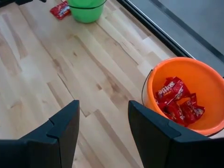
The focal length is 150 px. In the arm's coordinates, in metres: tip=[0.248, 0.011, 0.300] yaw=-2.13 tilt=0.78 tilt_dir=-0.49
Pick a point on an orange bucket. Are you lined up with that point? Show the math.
Orange bucket: at (220, 100)
Spot straight below the gripper: (105, 139)
Gap right in the image ≈ 0.241 m
Gap up in the image ≈ 0.069 m
Image right, in the arm's axes = (cos(yaw), sin(yaw)) = (cos(-2.13), sin(-2.13)) = (-0.531, -0.848)
Image up, in the arm's axes = (-sin(yaw), cos(yaw)) = (0.848, -0.531)
Move = gap right × image right + gap up × image up = 0.241 × (-0.531, -0.848) + 0.069 × (0.848, -0.531) = (-0.069, -0.241) m
Target = tip + move = (0.248, 0.011) + (-0.069, -0.241) = (0.179, -0.230) m
Distance to move = √((-0.069)² + (-0.241)²) = 0.251 m
Lined up (within 0.02 m)? 0.251 ≥ 0.02, so no
